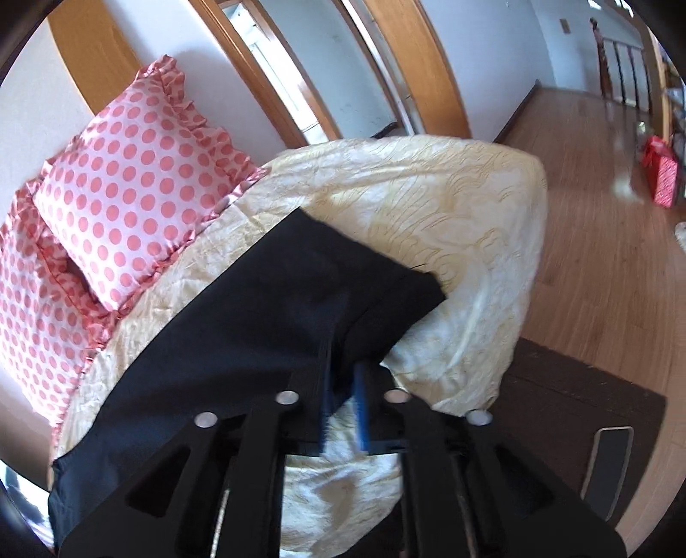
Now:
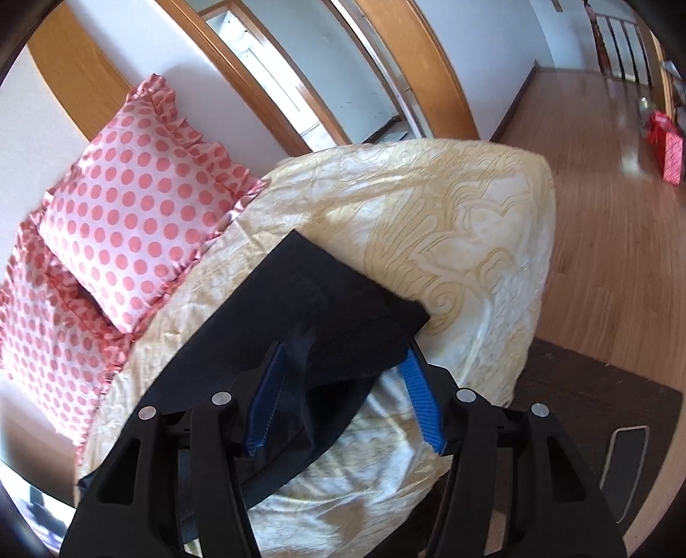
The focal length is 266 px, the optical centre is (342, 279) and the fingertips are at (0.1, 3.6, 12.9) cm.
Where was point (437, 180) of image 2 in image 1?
[439, 171]
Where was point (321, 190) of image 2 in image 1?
[323, 177]
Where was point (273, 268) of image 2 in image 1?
[277, 241]
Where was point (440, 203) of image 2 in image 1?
[441, 190]
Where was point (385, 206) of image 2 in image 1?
[388, 191]
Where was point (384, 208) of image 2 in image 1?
[388, 193]
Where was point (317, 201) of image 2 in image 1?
[320, 186]
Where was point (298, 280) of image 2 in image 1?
[304, 253]
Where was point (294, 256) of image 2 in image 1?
[299, 231]
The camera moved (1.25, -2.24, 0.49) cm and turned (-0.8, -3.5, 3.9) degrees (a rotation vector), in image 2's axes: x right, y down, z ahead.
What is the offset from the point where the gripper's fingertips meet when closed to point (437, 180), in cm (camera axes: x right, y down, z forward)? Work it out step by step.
Same point in image 1: (439, 171)
Lens distortion: too large to triangulate
Depth ≈ 19.1 cm
Right of the camera ≈ 7.6 cm
Down from the camera ≈ -7.9 cm
From the fingertips = (right, down, depth) - fingertips = (7.6, -7.9, 19.1) - (0.1, 3.6, 12.9) = (7.5, -11.5, 6.2) cm
Between the fingers? no
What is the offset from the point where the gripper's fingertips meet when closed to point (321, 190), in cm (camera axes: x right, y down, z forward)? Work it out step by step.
Same point in image 1: (323, 177)
Lens distortion: too large to triangulate
Depth ≈ 29.6 cm
Right of the camera ≈ -2.4 cm
Down from the camera ≈ -10.3 cm
From the fingertips = (right, down, depth) - fingertips = (-2.4, -10.3, 29.6) - (0.1, 3.6, 12.9) = (-2.5, -13.9, 16.7) cm
Between the fingers? no
